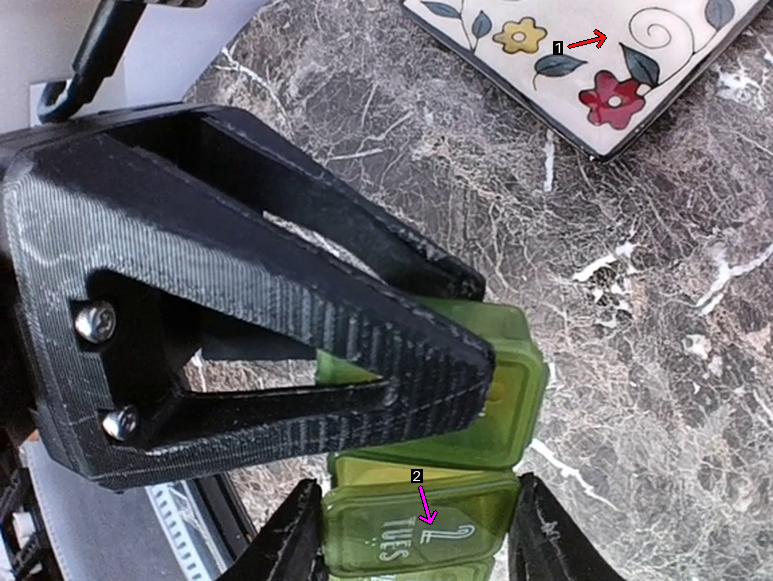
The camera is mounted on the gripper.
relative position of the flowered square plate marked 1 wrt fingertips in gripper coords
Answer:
Right 11.7 centimetres; up 10.9 centimetres; forward 22.6 centimetres
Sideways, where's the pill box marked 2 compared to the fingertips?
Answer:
Right 0.2 centimetres
